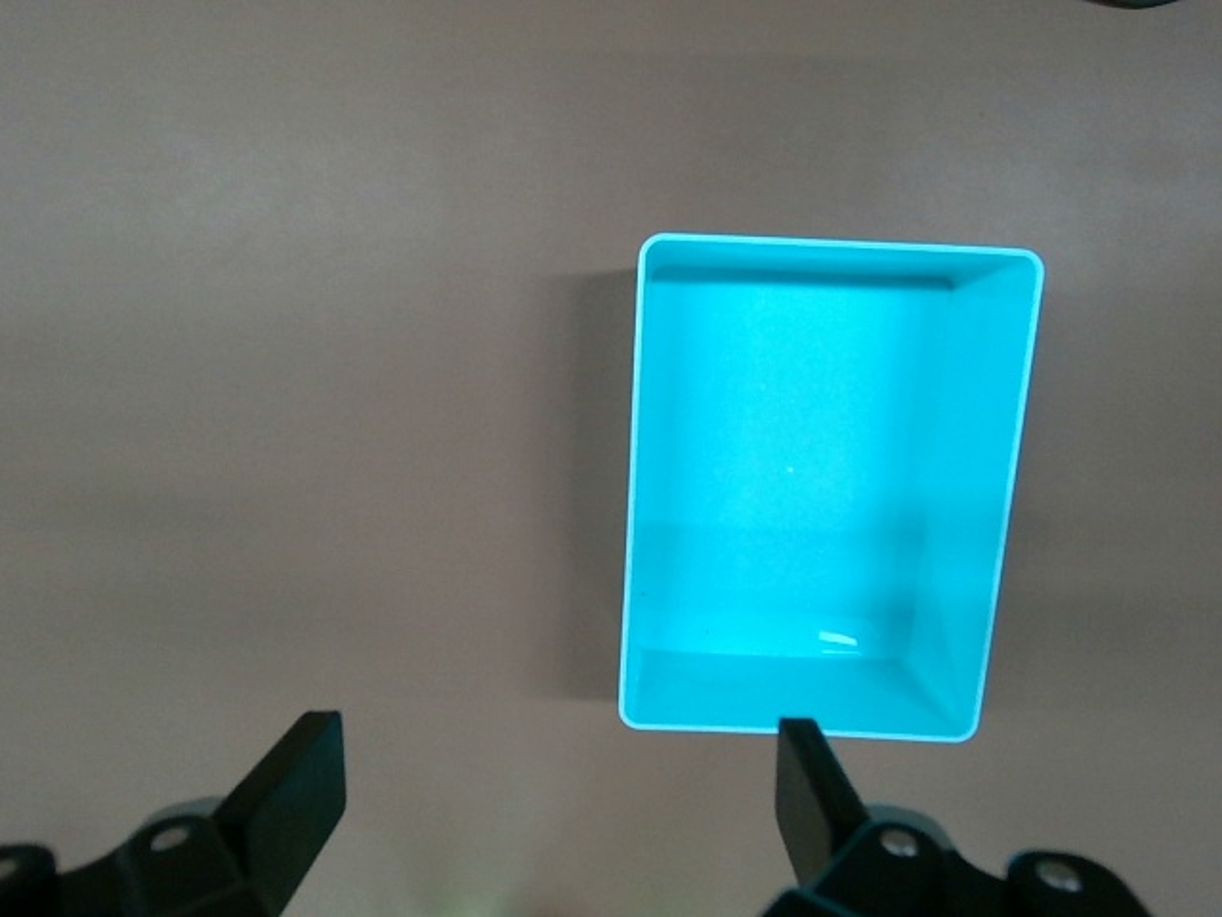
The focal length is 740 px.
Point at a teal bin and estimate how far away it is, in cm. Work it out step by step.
Position in the image: (829, 390)
Endpoints: (631, 479), (1010, 496)
Size in the image = √((1010 − 631)² + (496 − 479)²) = 379 px
Actual size ≈ 25.3 cm
Distance = focal length × actual size ÷ size in the image = 740 × 25.3 ÷ 379 = 49.4 cm
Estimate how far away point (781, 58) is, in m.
0.50
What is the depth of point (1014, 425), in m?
0.45
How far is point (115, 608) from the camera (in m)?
0.58
